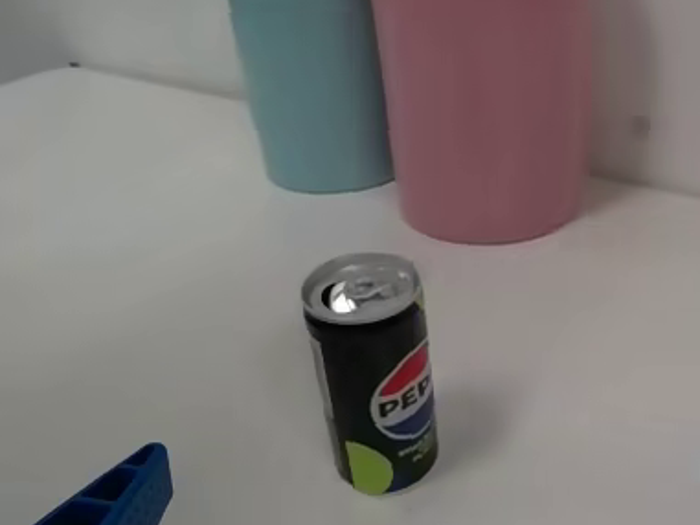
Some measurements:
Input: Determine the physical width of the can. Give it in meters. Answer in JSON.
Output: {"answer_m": 0.050}
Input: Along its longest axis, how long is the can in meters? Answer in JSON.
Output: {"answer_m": 0.112}
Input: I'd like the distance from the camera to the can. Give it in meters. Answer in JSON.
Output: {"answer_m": 0.303}
